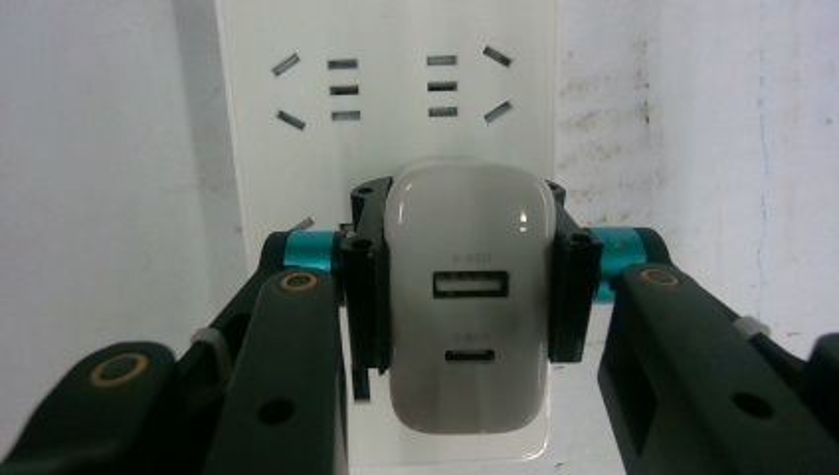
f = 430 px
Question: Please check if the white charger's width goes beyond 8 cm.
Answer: no

